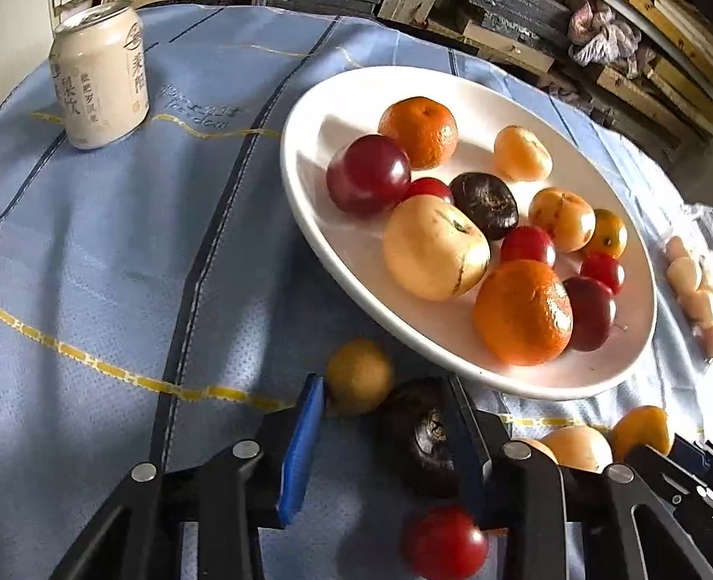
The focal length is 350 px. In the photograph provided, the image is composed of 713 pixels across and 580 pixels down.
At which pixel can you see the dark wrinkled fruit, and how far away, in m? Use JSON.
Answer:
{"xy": [424, 443], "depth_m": 0.116}

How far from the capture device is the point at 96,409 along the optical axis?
11.0cm

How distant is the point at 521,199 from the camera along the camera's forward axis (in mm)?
227

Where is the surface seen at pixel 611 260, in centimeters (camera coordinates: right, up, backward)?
(15.6, 1.9, -17.6)

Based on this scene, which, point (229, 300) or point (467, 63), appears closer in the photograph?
point (229, 300)

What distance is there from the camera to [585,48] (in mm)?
783

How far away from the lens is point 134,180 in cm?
16.8

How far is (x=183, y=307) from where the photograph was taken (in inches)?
5.55

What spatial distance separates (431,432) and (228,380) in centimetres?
7.8

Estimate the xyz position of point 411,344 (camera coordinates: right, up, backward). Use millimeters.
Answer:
(19, -19, -119)

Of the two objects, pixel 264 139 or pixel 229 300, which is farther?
pixel 264 139

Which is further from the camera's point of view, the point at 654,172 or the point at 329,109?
the point at 654,172

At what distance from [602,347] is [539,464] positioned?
0.133m

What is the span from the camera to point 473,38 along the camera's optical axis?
93.8cm

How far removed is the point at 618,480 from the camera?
0.057 m

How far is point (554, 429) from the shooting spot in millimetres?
148

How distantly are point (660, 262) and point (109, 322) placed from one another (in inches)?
17.62

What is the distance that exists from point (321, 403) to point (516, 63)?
52.87 inches
